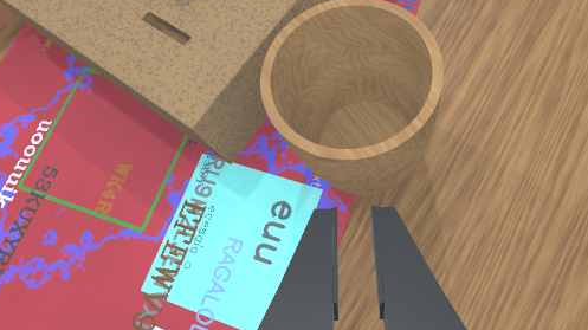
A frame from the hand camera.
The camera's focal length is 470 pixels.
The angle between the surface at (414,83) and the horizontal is 85 degrees.
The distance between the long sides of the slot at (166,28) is 0.005 meters.
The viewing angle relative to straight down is 22 degrees.
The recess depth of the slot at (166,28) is 0.008 meters.
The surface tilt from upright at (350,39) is 3 degrees.
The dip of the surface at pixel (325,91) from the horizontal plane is 82 degrees.
